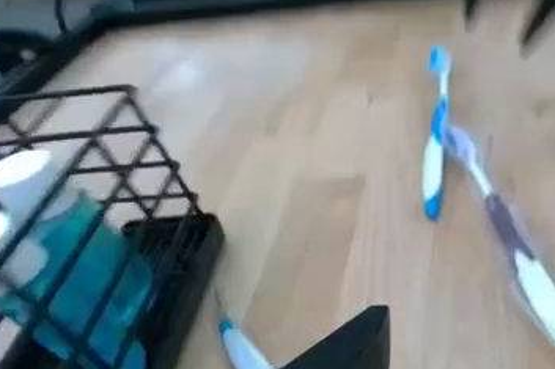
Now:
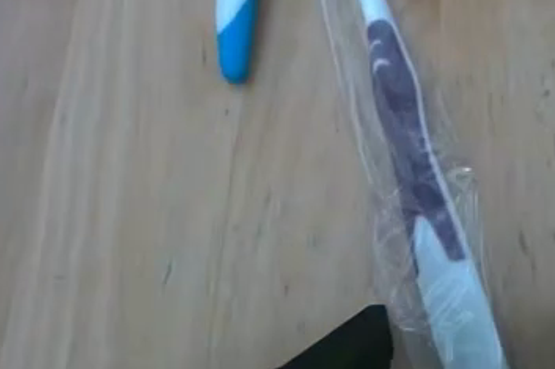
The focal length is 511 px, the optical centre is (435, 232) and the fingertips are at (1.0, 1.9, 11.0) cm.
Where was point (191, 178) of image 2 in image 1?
[414, 256]
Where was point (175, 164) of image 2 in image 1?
[407, 252]
